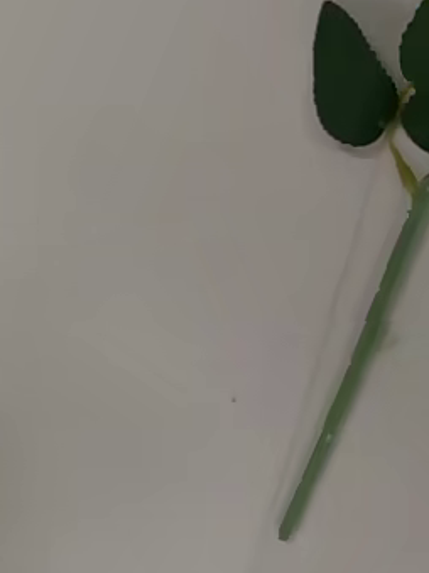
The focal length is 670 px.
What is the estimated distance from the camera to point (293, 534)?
1.002 feet

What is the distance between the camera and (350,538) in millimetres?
292

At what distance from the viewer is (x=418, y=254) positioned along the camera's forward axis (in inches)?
10.22

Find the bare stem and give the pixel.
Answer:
[372,338]

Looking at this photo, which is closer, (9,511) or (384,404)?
(384,404)

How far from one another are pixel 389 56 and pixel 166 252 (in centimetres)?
12.4

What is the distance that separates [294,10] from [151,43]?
0.07 metres

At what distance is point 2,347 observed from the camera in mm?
372

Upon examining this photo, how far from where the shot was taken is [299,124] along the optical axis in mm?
272

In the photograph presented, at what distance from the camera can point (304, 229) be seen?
0.28 m

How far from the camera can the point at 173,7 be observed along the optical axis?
0.945ft

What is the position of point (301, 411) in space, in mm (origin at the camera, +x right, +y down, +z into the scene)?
(38, 55, 293)

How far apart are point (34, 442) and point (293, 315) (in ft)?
0.59

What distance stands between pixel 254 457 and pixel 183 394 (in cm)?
4.5

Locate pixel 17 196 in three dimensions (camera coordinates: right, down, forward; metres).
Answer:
(-0.104, -0.047, 0.346)

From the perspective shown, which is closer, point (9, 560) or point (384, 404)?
point (384, 404)

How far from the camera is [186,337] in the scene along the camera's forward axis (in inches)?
12.33
